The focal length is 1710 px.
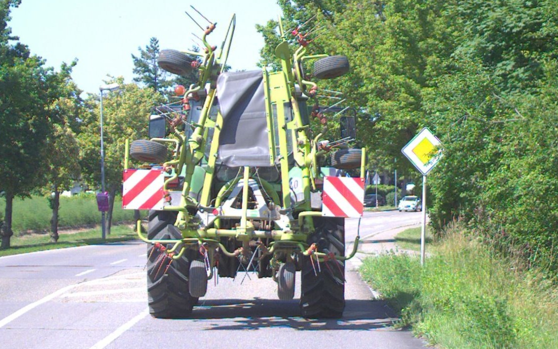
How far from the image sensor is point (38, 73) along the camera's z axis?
61.8 metres

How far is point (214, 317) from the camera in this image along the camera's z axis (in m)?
20.2

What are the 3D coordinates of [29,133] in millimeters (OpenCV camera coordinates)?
(-9253, -1512, 63428)

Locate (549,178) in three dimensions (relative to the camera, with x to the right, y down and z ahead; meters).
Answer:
(3.35, 0.04, 21.23)

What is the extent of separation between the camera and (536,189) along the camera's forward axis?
2135 centimetres

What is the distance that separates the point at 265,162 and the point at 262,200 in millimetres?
539

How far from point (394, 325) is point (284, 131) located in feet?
9.72

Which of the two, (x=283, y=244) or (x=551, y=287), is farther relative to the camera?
(x=551, y=287)

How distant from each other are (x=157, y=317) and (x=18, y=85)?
133ft

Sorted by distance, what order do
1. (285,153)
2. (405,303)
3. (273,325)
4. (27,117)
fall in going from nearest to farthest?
1. (285,153)
2. (273,325)
3. (405,303)
4. (27,117)

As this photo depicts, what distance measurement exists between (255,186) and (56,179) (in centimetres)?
5965

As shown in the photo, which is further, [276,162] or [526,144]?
[526,144]

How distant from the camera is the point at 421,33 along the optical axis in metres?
59.4

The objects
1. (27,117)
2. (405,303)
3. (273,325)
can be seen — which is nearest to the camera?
(273,325)

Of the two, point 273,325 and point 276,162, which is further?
point 273,325

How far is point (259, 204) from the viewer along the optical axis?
19.9m

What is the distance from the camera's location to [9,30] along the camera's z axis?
6102 cm

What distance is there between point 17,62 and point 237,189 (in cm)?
4343

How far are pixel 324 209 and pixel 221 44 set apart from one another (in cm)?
212

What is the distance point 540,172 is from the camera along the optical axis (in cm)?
2172

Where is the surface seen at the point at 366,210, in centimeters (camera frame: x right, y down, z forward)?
(88, 36, 1727)

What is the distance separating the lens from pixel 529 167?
2203cm

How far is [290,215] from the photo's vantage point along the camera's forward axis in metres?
18.1
